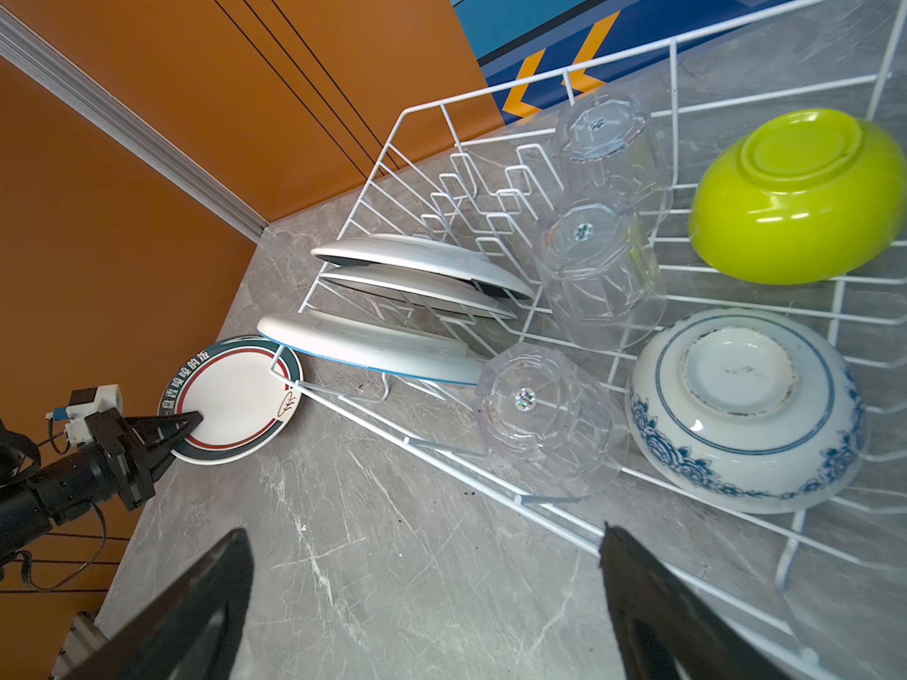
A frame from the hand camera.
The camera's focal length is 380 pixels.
Should the lime-green bowl at pixel (x=802, y=199) go left or right, in this view, to end up in line with the gripper? left
Determine whether the blue-patterned bowl at pixel (x=746, y=409) must move left or right to become horizontally centred in the image. left
Which direction in the image, down or up, should the blue-patterned bowl at pixel (x=746, y=409) be moved toward the lime-green bowl at pixel (x=802, y=199)? up
Would the gripper's fingertips be past the lime-green bowl at pixel (x=802, y=199) after a 90 mm push forward? True or false? False
